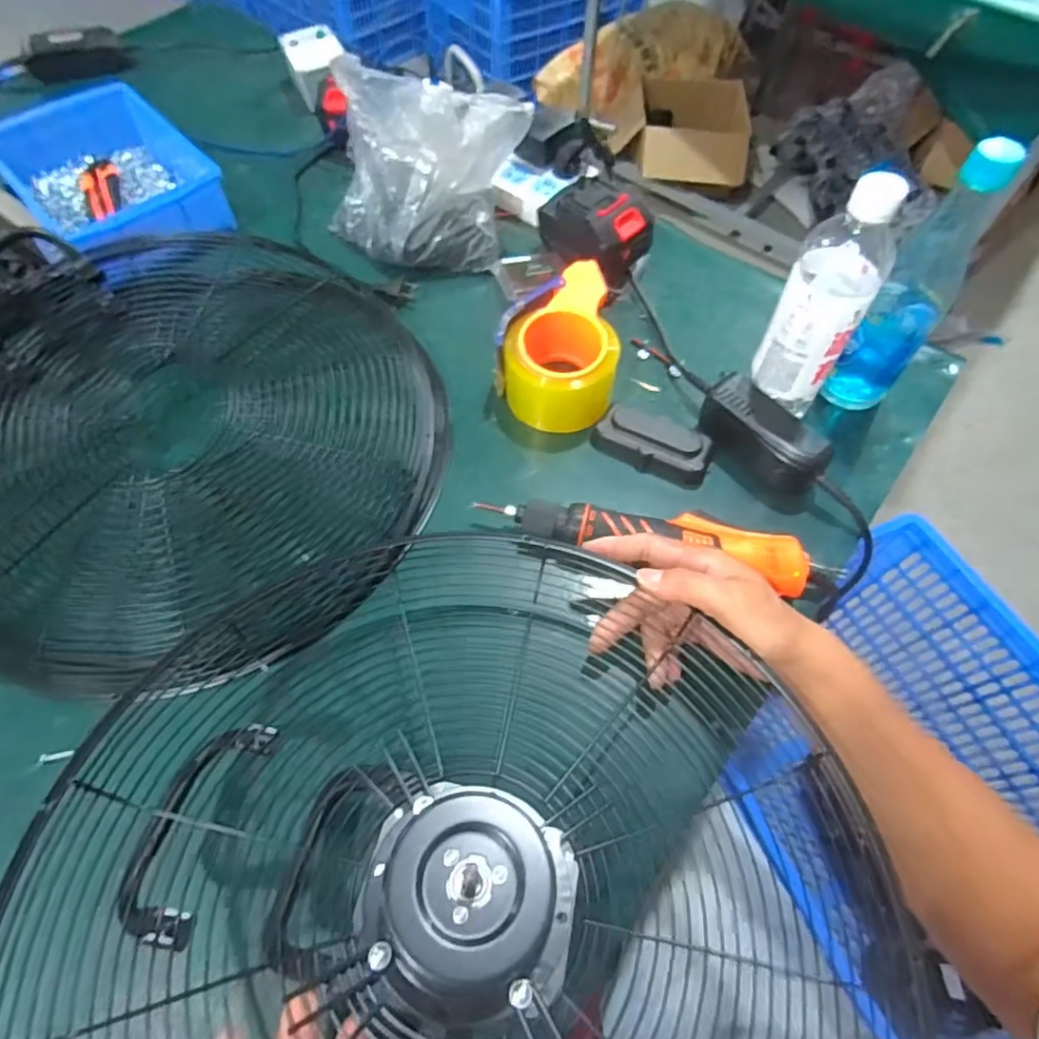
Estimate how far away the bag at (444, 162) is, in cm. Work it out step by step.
Endpoints: (428, 78), (428, 272)
Physical size ~ 20.3 cm
Size in the image = 272 - 78 = 194 px
Focal length ~ 610 px
Depth = focal length * physical size / size in the image = 610 * 20.3 / 194 = 63.8 cm
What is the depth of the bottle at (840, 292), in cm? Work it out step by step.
Endpoints: (897, 173), (767, 397)
Physical size ~ 20.5 cm
Size in the image = sqrt((897 - 767)**2 + (397 - 173)**2) = 259 px
Depth = focal length * physical size / size in the image = 610 * 20.5 / 259 = 48.3 cm
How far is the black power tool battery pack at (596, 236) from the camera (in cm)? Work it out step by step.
Endpoints: (550, 200), (644, 256)
Physical size ~ 11.7 cm
Size in the image = sqrt((644 - 550)**2 + (256 - 200)**2) = 109 px
Depth = focal length * physical size / size in the image = 610 * 11.7 / 109 = 65.5 cm
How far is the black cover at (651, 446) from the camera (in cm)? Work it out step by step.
Endpoints: (597, 424), (706, 472)
Physical size ~ 10.8 cm
Size in the image = sqrt((706 - 597)**2 + (472 - 424)**2) = 119 px
Depth = focal length * physical size / size in the image = 610 * 10.8 / 119 = 55.4 cm
